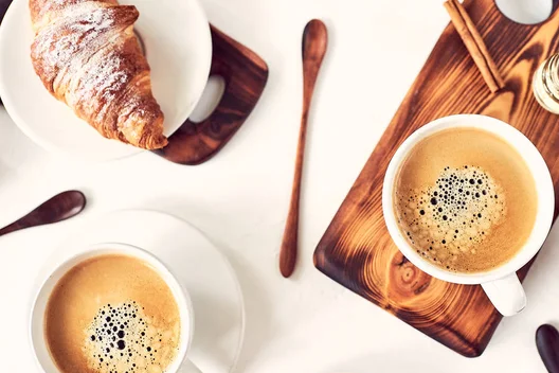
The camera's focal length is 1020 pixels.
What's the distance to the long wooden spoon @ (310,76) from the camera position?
Its depth is about 23.9 in.
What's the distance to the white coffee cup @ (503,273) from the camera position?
Its depth is about 20.6 in.
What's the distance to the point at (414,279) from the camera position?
Its depth is about 22.8 in.
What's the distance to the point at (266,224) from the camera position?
Its depth is about 24.2 in.
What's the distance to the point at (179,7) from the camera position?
Its depth is about 23.1 in.
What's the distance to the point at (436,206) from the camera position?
Its depth is about 21.7 in.
